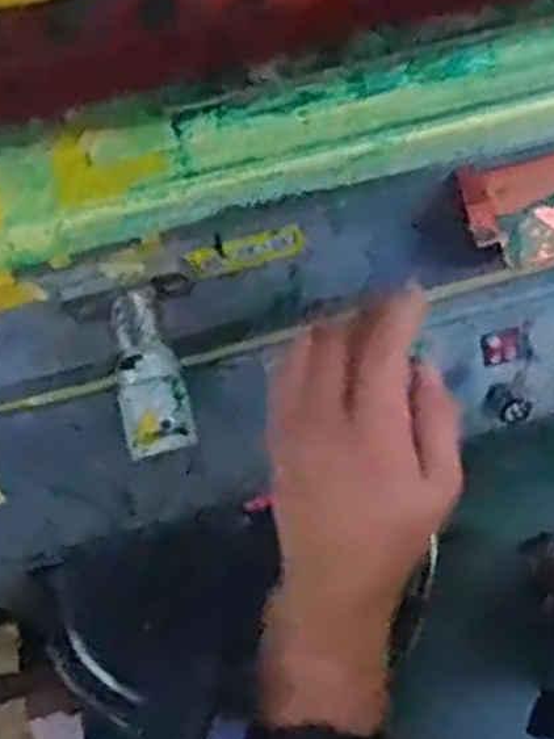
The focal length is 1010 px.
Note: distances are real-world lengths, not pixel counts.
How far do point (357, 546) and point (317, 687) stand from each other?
0.208 ft

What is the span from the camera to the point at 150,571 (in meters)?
0.80

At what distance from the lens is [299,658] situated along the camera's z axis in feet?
1.42

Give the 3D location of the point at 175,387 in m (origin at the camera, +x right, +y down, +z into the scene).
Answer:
(-0.051, 0.010, 0.531)

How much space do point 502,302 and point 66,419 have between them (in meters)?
0.29

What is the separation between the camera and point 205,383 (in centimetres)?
65.9

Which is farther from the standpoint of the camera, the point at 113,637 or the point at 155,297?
the point at 113,637

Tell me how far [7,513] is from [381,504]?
34.3 cm

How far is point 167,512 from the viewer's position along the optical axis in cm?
72.4

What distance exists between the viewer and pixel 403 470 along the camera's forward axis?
45.0 cm

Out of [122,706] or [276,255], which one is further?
[122,706]

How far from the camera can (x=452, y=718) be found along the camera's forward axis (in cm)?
131.1

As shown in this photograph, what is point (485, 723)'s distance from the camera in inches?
51.34

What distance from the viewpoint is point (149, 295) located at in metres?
0.54

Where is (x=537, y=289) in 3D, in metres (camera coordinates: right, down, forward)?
(0.168, -0.052, 0.636)

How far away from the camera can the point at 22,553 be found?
73.3 centimetres

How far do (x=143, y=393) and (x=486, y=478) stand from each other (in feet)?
2.90

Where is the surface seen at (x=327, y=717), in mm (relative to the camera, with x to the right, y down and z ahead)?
(21, 146, 417)

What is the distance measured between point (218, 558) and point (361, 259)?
1.112ft

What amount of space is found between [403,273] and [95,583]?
0.39 m
